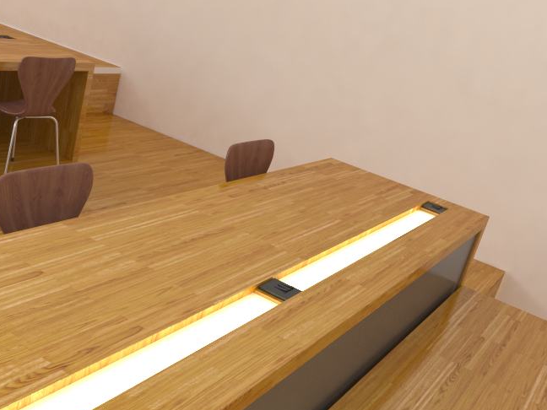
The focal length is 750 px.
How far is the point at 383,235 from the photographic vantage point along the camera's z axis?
268cm

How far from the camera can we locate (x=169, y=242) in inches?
79.6

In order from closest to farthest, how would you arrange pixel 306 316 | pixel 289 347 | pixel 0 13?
pixel 289 347 < pixel 306 316 < pixel 0 13

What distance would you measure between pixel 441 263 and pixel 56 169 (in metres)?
1.44

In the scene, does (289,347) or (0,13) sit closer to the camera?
(289,347)

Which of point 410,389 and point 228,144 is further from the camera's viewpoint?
point 228,144

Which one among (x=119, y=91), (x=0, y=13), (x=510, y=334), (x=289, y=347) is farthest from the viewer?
(x=0, y=13)

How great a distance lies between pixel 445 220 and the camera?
301cm

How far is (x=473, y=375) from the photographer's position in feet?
8.16

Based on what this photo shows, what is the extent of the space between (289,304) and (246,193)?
853mm

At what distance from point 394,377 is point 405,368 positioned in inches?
3.7

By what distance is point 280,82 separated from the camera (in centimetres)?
518

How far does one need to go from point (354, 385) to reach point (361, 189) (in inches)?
43.7

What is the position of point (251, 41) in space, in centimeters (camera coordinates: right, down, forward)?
(-16, -113, 524)

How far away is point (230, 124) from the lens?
17.7 feet

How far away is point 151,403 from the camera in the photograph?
1294mm

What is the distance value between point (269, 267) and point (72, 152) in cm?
273

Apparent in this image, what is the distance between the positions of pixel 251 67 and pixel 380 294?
3438 mm

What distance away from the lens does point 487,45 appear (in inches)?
179

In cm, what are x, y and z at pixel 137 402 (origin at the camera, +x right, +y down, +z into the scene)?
(-24, 35, 128)

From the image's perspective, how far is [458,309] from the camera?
3.02 metres

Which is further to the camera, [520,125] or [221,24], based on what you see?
[221,24]

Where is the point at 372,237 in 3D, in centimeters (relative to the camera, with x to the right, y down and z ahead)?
(34, 11, 263)
